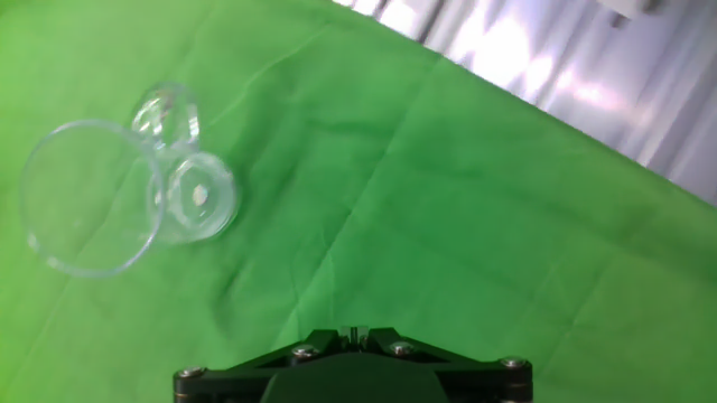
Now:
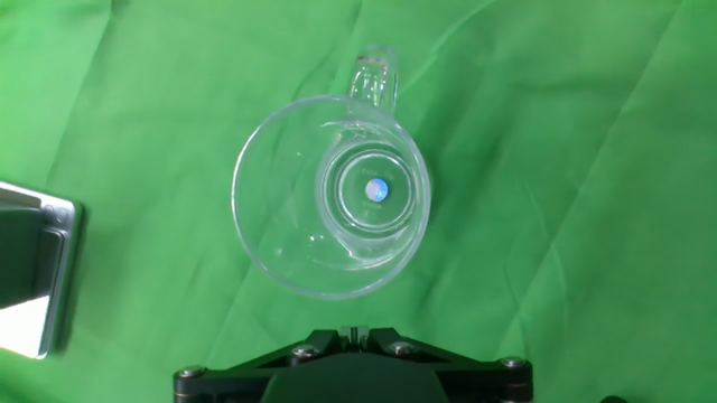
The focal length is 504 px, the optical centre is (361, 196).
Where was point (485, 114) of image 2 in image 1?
[285, 142]
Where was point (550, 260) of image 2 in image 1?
[325, 265]
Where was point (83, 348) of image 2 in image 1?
out of view
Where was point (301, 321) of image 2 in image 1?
[125, 298]
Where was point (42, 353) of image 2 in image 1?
out of view
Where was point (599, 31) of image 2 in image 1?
[374, 86]
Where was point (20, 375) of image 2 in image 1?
out of view
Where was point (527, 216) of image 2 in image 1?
[310, 228]
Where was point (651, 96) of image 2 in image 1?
[408, 142]
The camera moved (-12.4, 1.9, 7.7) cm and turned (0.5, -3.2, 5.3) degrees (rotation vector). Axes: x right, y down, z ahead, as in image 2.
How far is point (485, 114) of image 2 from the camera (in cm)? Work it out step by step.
In image 1: (285, 142)
Lens distortion: small
With the camera's turn undone = (285, 142) rotated by (-0.5, 3.2, -5.3) degrees = (309, 153)
Shift in x = 309 - 485 = -176 px
Pixels from centre = 309 - 361 = -52 px
Depth = (focal length × move right - pixels from centre × move ahead) / shift = (504 × (-12.4) - (-52) × 7.7) / (-176) = (-6249.6 - (-400.4)) / (-176) = -5849.2 / (-176) = 33.2 cm
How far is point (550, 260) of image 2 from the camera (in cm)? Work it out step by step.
In image 1: (325, 265)
Lens distortion: small
With the camera's turn undone = (325, 265) rotated by (-0.5, 3.2, -5.3) degrees = (360, 271)
Shift in x = 360 - 550 = -190 px
Pixels from centre = 360 - 361 = -1 px
Depth = (focal length × move right - pixels from centre × move ahead) / shift = (504 × (-12.4) - (-1) × 7.7) / (-190) = (-6249.6 - (-7.7)) / (-190) = -6241.9 / (-190) = 32.9 cm
